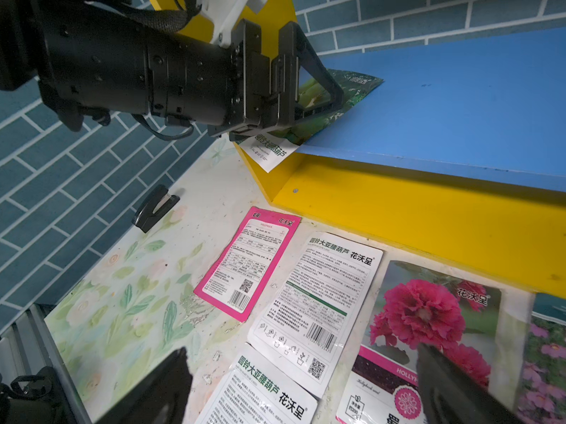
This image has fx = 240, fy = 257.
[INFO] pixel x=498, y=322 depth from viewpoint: 8.6 in
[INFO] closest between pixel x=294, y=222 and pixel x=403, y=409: pixel x=403, y=409
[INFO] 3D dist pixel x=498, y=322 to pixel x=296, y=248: 9.6 in
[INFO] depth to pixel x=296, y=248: 14.3 in
